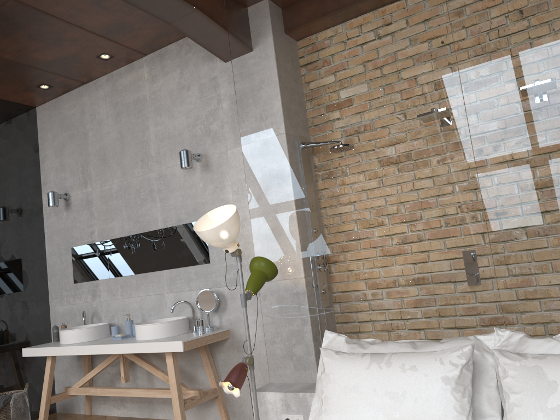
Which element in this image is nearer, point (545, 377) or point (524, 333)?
point (545, 377)

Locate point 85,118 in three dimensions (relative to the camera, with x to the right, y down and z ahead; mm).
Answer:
(-2033, -958, 5071)

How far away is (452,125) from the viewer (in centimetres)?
253

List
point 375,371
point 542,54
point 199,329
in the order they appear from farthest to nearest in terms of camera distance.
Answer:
1. point 199,329
2. point 542,54
3. point 375,371

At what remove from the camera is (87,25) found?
3991 millimetres

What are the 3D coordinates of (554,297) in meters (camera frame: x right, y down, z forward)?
(1.28, 0.41, 2.26)

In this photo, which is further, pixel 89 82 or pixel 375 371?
pixel 89 82

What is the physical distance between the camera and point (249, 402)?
3.87 metres

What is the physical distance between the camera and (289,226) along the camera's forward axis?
3014mm

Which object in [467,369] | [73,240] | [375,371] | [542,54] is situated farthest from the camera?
[73,240]

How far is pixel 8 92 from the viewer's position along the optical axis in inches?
199

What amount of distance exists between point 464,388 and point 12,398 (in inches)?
160

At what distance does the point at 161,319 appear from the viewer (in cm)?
425

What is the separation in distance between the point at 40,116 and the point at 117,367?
2931 millimetres

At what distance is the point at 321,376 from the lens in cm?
229

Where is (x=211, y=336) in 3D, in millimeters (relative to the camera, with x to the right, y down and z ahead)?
(-534, 989, 3804)

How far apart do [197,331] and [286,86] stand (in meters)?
2.00

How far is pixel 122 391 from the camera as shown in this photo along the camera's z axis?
4.23 metres

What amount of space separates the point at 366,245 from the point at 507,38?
1277 mm

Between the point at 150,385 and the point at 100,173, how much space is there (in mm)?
2123

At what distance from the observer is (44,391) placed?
444 cm

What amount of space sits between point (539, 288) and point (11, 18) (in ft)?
13.3

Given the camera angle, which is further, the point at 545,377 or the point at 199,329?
the point at 199,329
